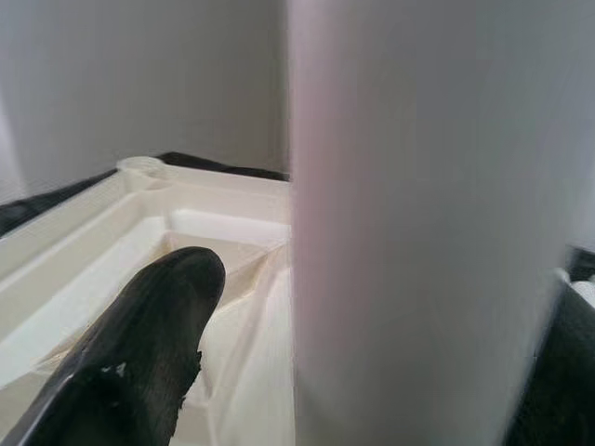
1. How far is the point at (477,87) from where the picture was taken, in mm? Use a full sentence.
The estimated depth of the point at (477,87) from the camera is 37 millimeters.
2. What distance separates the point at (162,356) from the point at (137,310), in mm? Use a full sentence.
The real-world distance between the point at (162,356) and the point at (137,310) is approximately 9 millimeters.
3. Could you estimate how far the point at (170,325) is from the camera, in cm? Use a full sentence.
In camera coordinates, the point at (170,325) has a depth of 7.0 centimeters.
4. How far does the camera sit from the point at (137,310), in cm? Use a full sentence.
The range from the camera to the point at (137,310) is 6.6 centimeters.
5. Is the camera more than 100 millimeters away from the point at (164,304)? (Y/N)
N
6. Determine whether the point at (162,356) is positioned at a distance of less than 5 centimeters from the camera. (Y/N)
N
